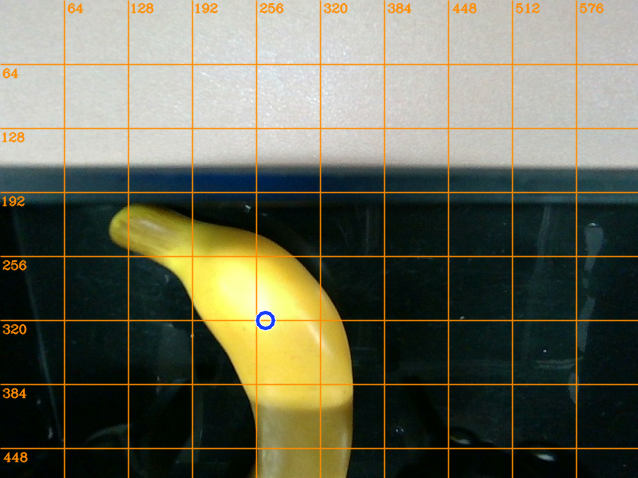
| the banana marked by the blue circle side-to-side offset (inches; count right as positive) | -0.3 |
